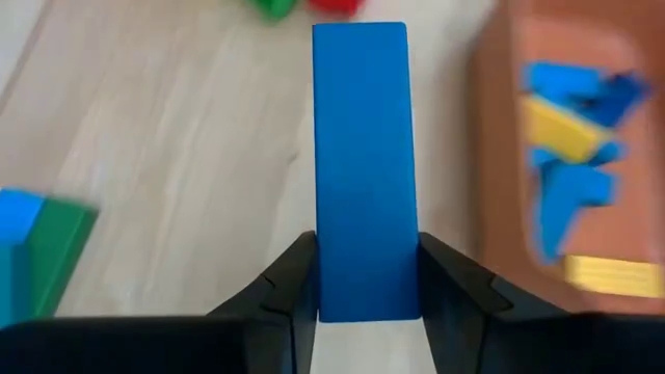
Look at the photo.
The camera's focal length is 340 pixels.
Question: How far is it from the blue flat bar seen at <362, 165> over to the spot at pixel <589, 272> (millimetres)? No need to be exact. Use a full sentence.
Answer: The segment joining the blue flat bar seen at <362, 165> and the spot at pixel <589, 272> has a length of 225 mm.

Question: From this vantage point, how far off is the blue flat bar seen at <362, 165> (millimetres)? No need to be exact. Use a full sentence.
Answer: The blue flat bar seen at <362, 165> has a depth from the camera of 100 mm.

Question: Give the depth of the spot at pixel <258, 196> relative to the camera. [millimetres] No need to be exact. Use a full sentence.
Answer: The distance between the lens and the spot at pixel <258, 196> is 227 mm.

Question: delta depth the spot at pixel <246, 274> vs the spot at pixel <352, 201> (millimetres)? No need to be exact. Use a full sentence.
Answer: The depth gap between the spot at pixel <352, 201> and the farther spot at pixel <246, 274> is 118 mm.

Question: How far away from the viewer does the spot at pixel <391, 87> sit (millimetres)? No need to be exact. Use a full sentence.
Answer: The distance from the camera to the spot at pixel <391, 87> is 102 mm.

